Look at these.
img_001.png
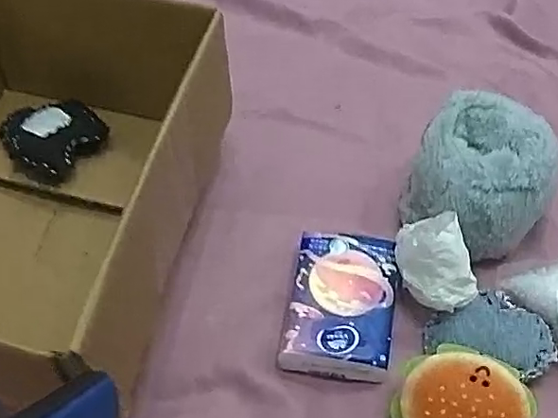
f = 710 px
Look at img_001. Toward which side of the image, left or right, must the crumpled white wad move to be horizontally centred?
left
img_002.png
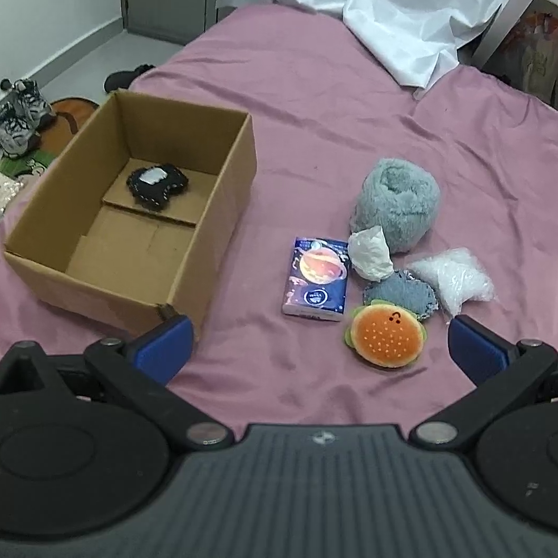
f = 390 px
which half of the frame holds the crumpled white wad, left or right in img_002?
right
